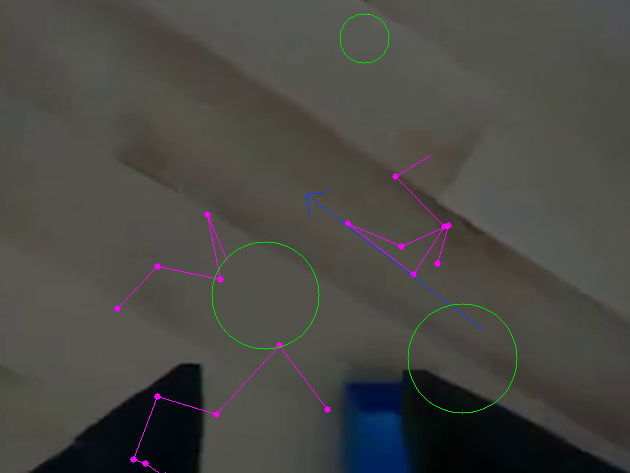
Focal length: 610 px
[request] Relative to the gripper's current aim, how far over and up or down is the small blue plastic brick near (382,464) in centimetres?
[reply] right by 3.4 cm and down by 7.8 cm
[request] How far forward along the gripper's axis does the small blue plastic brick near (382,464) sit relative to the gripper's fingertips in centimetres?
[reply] 7.9 cm
